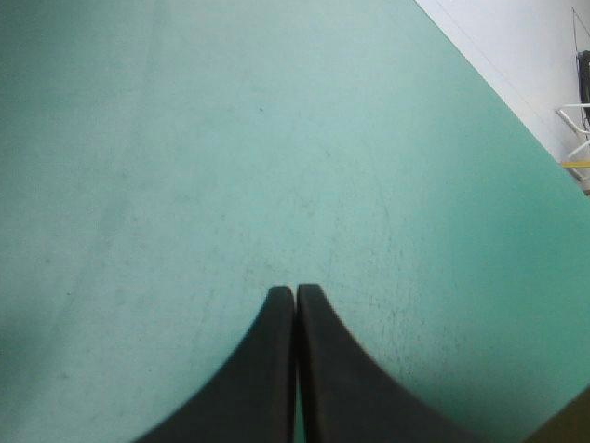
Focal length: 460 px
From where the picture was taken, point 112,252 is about 23 cm away.
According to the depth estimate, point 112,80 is 25 cm from the camera.
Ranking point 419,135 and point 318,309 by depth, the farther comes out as point 419,135.
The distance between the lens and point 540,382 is 47 cm.
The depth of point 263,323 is 10 cm.
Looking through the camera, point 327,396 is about 7 cm away.
